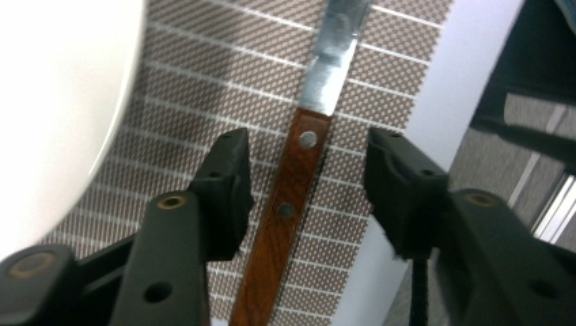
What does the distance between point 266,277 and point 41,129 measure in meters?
0.10

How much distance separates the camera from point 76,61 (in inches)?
3.14

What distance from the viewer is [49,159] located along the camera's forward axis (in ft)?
0.28

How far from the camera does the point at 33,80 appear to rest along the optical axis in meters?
0.09

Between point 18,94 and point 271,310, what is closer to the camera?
point 18,94

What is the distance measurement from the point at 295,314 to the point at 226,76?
0.353 feet

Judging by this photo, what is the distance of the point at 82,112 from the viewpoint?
8.0cm

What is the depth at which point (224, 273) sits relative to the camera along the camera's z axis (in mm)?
127

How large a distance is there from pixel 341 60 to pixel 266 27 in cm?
2.8

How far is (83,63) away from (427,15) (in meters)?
0.11

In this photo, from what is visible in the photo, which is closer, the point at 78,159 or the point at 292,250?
the point at 78,159

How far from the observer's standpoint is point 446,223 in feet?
0.24

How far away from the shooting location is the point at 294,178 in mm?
113

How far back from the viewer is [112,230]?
11.9 centimetres

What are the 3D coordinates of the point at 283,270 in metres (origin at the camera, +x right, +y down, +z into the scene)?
(-0.002, 0.046, 0.125)

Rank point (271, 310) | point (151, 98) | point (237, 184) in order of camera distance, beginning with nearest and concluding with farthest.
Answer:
point (237, 184), point (151, 98), point (271, 310)

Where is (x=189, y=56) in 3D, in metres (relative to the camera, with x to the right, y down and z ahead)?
(-0.034, -0.037, 0.101)

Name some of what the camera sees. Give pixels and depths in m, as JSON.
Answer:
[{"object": "striped mat", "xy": [204, 75], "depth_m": 0.103}, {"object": "knife", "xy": [292, 189], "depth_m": 0.114}]
